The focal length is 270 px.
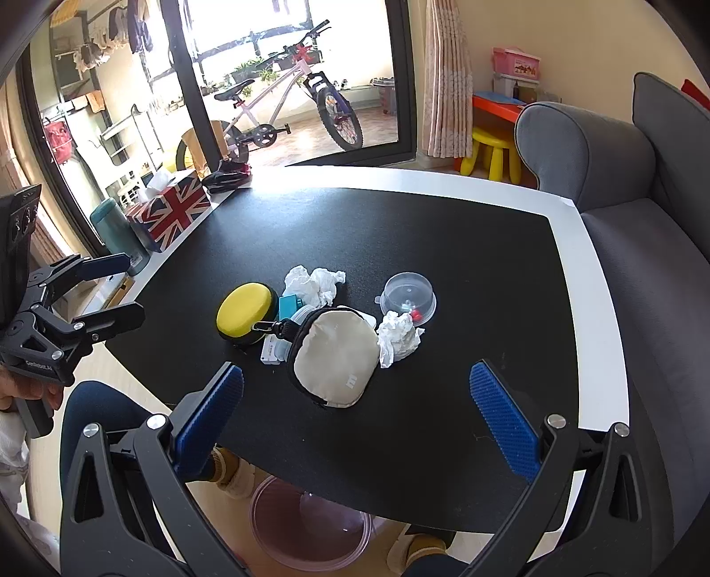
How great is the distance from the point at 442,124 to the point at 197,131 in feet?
3.963

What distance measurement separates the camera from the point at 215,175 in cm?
54.6

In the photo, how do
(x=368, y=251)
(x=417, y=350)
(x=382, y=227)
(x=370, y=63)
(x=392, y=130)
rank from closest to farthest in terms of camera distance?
1. (x=417, y=350)
2. (x=368, y=251)
3. (x=382, y=227)
4. (x=370, y=63)
5. (x=392, y=130)

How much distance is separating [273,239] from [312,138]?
1.409m

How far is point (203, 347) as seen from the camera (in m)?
0.288

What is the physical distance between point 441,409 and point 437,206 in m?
0.312

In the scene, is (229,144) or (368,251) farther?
(229,144)

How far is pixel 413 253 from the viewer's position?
0.344 meters

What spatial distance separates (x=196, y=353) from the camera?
0.283m

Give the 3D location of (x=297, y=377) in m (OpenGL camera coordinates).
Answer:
(-0.043, -0.068, -0.197)

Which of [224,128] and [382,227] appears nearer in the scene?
[382,227]

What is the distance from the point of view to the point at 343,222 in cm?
40.8

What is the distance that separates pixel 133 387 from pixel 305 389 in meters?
1.092

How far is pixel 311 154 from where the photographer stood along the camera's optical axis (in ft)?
4.907

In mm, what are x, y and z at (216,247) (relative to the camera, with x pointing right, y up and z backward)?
(-235, 69, -419)

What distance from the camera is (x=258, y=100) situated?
1283 mm

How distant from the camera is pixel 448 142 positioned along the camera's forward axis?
3.818ft

